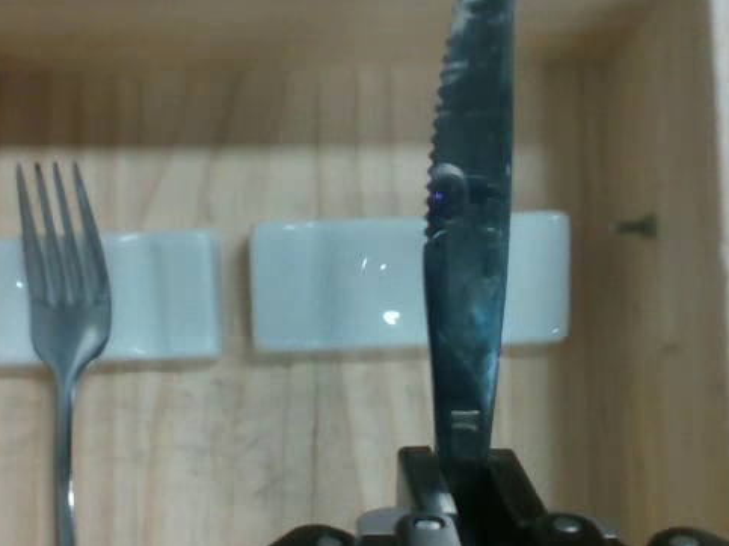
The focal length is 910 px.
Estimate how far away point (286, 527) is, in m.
0.32
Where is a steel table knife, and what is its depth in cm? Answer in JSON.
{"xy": [471, 263], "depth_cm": 17.2}
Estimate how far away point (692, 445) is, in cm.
24.9
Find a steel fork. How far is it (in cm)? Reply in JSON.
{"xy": [67, 353], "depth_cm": 30.6}
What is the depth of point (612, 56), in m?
0.31
